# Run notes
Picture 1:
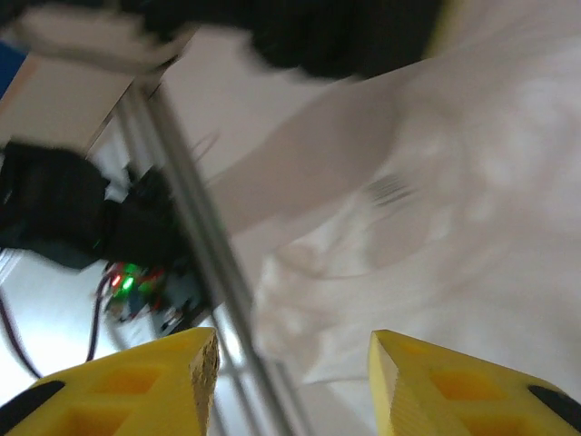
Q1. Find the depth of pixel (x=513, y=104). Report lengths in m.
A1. Around 0.203 m

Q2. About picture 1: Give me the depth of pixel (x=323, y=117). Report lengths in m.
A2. Around 0.289 m

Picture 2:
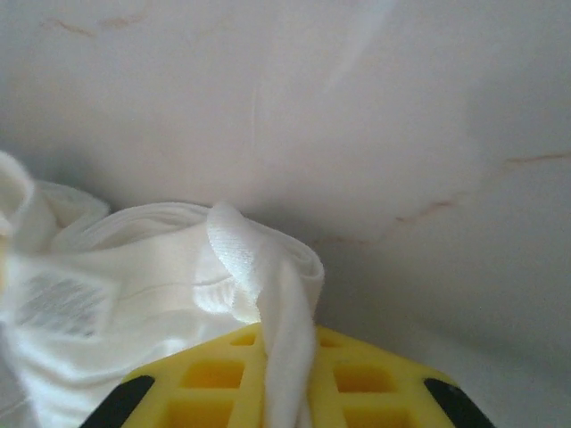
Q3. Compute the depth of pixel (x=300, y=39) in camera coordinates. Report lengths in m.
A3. Around 0.094 m

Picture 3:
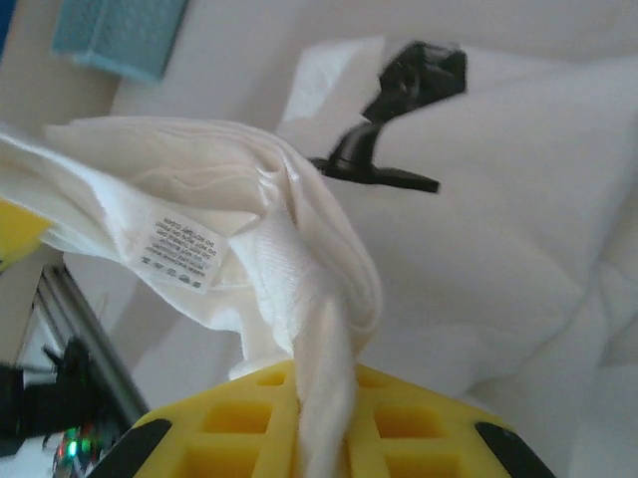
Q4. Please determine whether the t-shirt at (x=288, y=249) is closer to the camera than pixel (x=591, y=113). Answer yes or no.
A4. Yes

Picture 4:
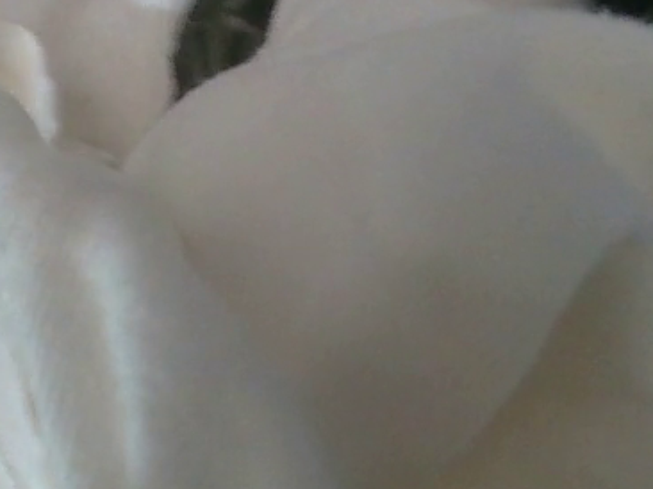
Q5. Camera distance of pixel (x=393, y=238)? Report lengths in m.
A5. Around 0.197 m

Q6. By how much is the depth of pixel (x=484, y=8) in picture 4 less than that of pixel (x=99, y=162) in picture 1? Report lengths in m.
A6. 0.275 m

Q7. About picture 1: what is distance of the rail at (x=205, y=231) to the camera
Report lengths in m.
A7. Around 0.338 m

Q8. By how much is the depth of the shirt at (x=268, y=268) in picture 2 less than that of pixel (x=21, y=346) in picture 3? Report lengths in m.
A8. 0.585 m

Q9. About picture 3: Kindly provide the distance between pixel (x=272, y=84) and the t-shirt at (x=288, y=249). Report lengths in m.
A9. Around 0.279 m

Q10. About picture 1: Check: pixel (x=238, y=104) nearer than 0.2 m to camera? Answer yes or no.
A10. No

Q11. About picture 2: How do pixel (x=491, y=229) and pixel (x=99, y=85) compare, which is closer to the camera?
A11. Pixel (x=491, y=229)

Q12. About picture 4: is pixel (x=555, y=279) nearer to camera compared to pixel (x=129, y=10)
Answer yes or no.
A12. Yes

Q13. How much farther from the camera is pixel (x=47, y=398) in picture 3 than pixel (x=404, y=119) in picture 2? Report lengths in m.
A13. 0.328 m

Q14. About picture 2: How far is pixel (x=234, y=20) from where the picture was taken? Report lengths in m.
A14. Around 0.104 m

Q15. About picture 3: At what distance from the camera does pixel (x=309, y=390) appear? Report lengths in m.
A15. Around 0.070 m

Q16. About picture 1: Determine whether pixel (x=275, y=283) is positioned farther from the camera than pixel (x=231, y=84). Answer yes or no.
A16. No

